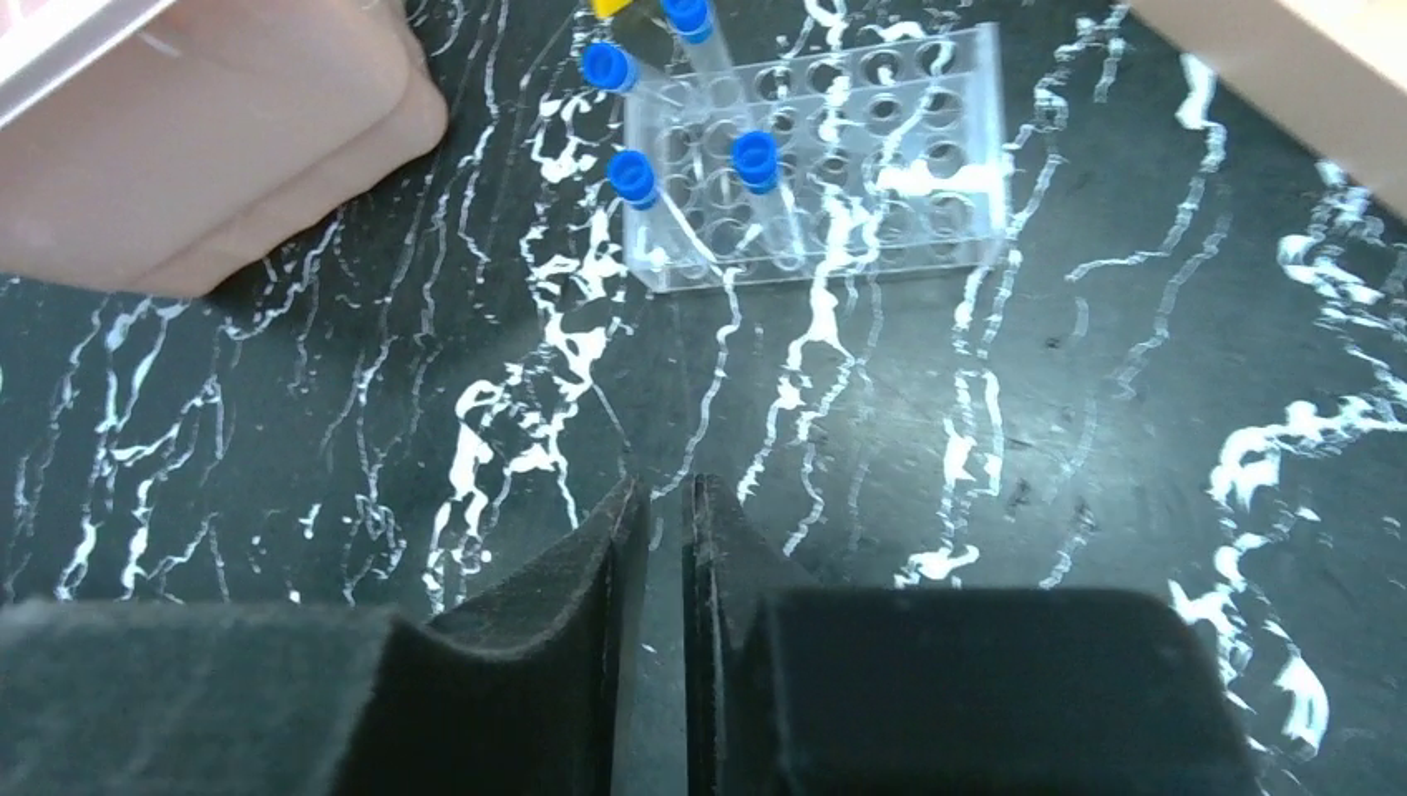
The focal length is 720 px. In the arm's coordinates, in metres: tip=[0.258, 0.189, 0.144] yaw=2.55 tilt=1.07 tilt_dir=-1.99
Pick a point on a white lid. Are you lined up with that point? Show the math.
White lid: at (45, 45)
Where the gripper would land, going straight down: (779, 505)
Error right in the picture ≈ -0.170 m
Error up in the picture ≈ 0.123 m
Picture right, in the arm's axes = (cos(yaw), sin(yaw)) = (cos(2.55), sin(2.55)) = (-0.830, 0.558)
Picture up, in the arm's axes = (-sin(yaw), cos(yaw)) = (-0.558, -0.830)
Move = error right × picture right + error up × picture up = -0.170 × (-0.830, 0.558) + 0.123 × (-0.558, -0.830) = (0.072, -0.197) m
New position = tip + move = (0.258, 0.189) + (0.072, -0.197) = (0.330, -0.008) m
Distance to move = √(0.072² + (-0.197)²) = 0.210 m
Lined up (within 0.02 m)? 0.210 ≥ 0.02, so no
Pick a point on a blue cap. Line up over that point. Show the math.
Blue cap: at (754, 148)
Where the gripper would land, going straight down: (779, 505)
Error right in the picture ≈ 0.011 m (measured parallel to the ground, though from here the point appears left of the landing spot)
Error up in the picture ≈ 0.098 m
Picture right, in the arm's axes = (cos(yaw), sin(yaw)) = (cos(2.55), sin(2.55)) = (-0.830, 0.558)
Picture up, in the arm's axes = (-sin(yaw), cos(yaw)) = (-0.558, -0.830)
Move = error right × picture right + error up × picture up = 0.011 × (-0.830, 0.558) + 0.098 × (-0.558, -0.830) = (-0.064, -0.075) m
New position = tip + move = (0.258, 0.189) + (-0.064, -0.075) = (0.194, 0.114) m
Distance to move = √((-0.064)² + (-0.075)²) = 0.099 m
Already lined up (within 0.02 m)? 0.099 ≥ 0.02, so no
